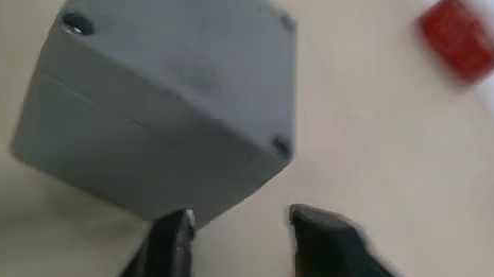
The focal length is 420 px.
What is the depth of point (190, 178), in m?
0.12
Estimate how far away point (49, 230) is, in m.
0.12
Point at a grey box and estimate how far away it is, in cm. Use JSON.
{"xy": [159, 103], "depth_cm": 10.4}
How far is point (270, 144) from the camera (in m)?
0.11
